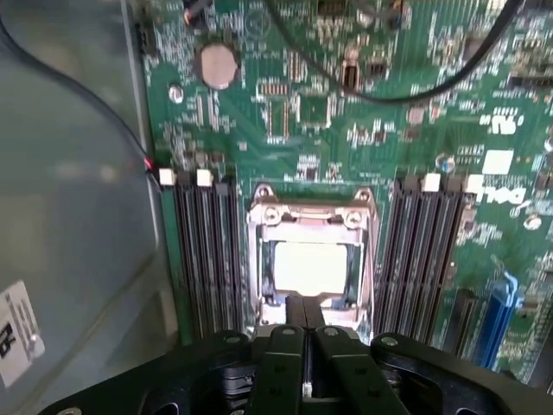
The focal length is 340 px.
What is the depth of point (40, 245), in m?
0.12
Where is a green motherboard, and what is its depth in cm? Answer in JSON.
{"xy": [327, 112], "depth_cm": 17.6}
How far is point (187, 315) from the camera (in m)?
0.24
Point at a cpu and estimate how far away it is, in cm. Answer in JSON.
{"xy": [310, 265], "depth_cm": 20.4}
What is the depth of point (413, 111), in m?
0.17
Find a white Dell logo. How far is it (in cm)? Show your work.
Pixel: (505, 196)
Opposite edges: (484, 195), (523, 196)
Apparent span = √((523 - 484)² + (196 - 195)²) = 39 px
Actual span ≈ 2.1 cm
Distance = focal length · actual span / apparent span = 340 · 2.1 / 39 = 18.3 cm
